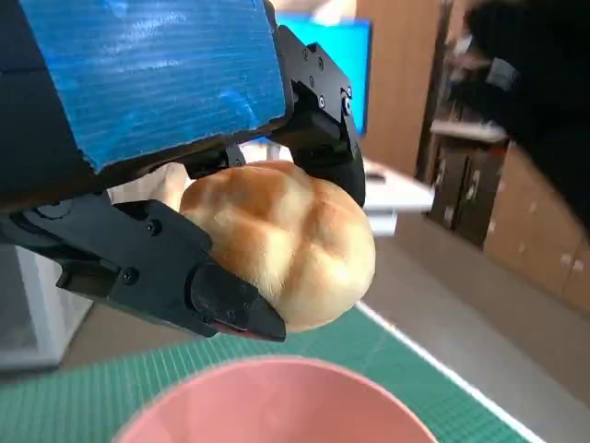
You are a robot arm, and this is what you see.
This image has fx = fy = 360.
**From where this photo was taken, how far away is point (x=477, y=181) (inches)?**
Around 108.9 in.

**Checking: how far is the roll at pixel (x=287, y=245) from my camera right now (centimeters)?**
About 12.8 cm from the camera.

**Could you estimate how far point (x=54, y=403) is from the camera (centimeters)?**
Roughly 35.4 cm.

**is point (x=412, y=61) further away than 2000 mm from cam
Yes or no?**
Yes

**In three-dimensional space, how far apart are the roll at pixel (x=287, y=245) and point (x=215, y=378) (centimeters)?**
Roughly 18.2 cm.

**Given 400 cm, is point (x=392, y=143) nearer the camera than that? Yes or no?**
Yes

